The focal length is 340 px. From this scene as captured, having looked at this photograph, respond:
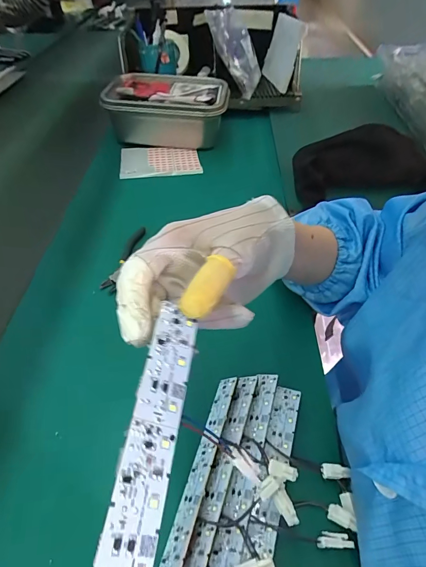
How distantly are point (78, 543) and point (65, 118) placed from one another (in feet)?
2.793

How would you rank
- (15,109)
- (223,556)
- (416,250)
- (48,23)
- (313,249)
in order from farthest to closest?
(48,23), (15,109), (313,249), (416,250), (223,556)

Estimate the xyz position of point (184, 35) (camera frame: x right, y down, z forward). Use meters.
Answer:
(-0.076, -0.664, 0.918)

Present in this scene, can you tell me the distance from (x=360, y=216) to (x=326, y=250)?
0.052m

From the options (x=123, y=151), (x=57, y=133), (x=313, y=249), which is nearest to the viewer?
(x=313, y=249)

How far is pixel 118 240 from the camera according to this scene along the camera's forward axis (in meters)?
0.701

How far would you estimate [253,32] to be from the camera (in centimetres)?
95.2

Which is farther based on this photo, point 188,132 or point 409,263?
point 188,132

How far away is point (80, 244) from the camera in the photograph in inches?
26.66

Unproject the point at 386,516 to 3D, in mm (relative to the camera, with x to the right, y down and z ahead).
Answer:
(107, 145, 212)

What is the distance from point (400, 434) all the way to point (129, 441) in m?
0.157

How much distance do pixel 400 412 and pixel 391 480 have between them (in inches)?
1.52

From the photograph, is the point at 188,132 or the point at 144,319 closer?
the point at 144,319

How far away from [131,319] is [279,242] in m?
0.120

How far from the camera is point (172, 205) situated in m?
0.683

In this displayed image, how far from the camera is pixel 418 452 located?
0.193 metres

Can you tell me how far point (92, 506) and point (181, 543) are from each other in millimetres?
91

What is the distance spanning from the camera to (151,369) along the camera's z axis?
175 millimetres

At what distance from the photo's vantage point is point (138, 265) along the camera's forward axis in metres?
0.205

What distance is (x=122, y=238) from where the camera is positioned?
70.1cm

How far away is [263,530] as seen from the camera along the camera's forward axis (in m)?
0.268

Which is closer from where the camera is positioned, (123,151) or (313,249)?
(313,249)

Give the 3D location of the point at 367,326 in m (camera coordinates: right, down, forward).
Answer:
(0.147, 0.041, 0.327)
